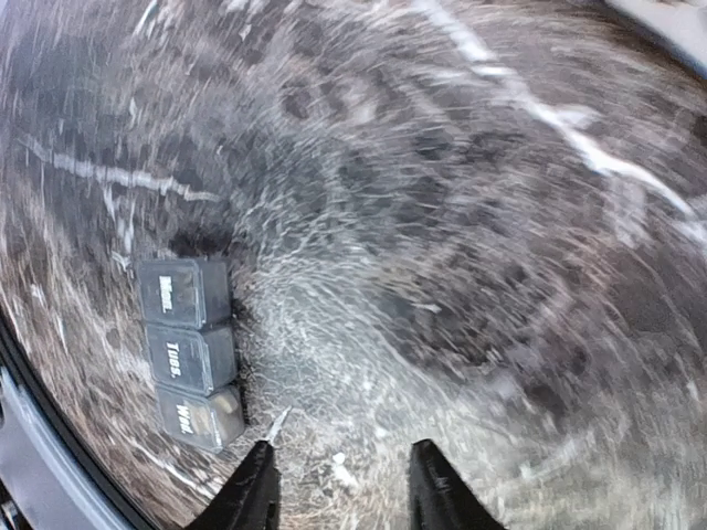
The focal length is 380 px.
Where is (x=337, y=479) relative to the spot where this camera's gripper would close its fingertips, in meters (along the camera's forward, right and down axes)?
(0.056, -0.003, 0.043)

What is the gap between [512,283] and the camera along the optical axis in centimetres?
11.7

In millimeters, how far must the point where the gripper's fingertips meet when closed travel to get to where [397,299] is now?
59

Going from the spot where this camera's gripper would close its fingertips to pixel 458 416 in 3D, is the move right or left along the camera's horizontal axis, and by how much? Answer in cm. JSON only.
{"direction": "right", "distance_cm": 4.2}

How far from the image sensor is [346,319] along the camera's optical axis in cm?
14.0

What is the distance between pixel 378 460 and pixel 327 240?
0.092 m

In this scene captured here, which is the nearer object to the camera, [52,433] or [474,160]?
[474,160]

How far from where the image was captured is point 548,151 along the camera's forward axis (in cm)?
10.8

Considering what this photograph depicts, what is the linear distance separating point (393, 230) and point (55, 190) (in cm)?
24.5

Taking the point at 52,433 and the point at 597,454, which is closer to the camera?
the point at 597,454

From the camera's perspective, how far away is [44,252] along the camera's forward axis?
0.751 feet

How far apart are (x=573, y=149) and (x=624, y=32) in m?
0.052

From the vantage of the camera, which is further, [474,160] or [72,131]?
[72,131]

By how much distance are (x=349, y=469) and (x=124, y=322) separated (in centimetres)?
14.8

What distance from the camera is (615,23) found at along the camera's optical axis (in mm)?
90

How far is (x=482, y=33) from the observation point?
11.0 cm

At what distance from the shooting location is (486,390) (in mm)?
123

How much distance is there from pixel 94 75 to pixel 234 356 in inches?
8.04

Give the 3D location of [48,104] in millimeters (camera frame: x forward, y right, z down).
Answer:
(218, -234, -128)

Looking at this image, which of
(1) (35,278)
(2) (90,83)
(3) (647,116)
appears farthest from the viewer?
(1) (35,278)

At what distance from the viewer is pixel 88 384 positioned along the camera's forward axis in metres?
0.221

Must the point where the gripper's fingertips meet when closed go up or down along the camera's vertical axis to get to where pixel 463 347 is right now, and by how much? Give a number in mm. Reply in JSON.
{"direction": "up", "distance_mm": 24}

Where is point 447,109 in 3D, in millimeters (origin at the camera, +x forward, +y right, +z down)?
(119, 36, -53)

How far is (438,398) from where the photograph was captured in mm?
130

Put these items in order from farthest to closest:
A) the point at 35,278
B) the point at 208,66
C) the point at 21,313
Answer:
1. the point at 21,313
2. the point at 35,278
3. the point at 208,66

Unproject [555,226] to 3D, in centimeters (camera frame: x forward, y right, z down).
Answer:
(11.0, 6.9, -1.3)

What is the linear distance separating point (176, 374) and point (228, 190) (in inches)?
3.25
